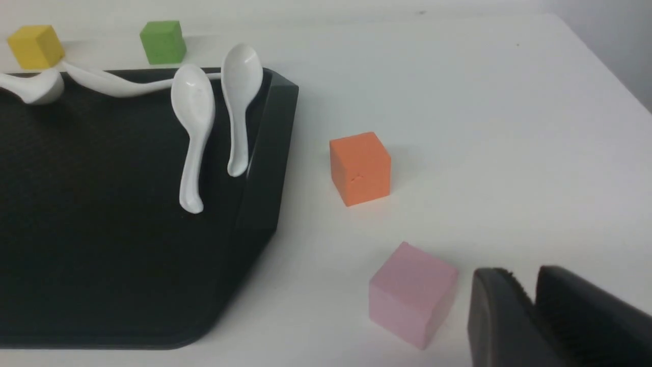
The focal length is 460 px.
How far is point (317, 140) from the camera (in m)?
0.382
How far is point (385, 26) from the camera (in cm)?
54.2
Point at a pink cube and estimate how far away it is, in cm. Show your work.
Position in the image: (411, 292)
Endpoints: (388, 330), (434, 257)
Span in the image = √((434 − 388)² + (330 − 257)²) = 86 px
Physical span ≈ 4.5 cm
Distance from the camera = focal length × physical span / span in the image = 460 × 4.5 / 86 = 24.1 cm
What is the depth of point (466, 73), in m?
0.447
